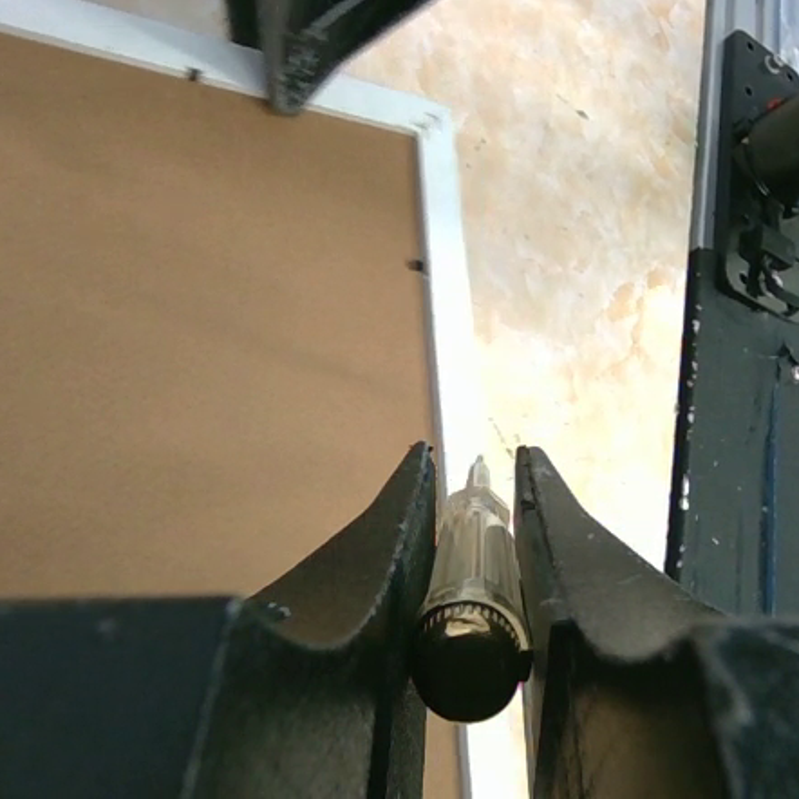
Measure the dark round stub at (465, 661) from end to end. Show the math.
Real size ≈ 1.4 cm
Endpoints: (439, 608), (492, 715)
Apparent size = sqrt((492 - 439)^2 + (715 - 608)^2) = 119 px
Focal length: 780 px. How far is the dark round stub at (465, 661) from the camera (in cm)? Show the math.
Depth = focal length * real size / apparent size = 780 * 1.4 / 119 = 9.2 cm
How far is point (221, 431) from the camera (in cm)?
25.4
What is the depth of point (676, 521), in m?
0.38
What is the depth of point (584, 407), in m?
0.37
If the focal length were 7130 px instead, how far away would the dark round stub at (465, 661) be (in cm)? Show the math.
Depth = focal length * real size / apparent size = 7130 * 1.4 / 119 = 83.9 cm
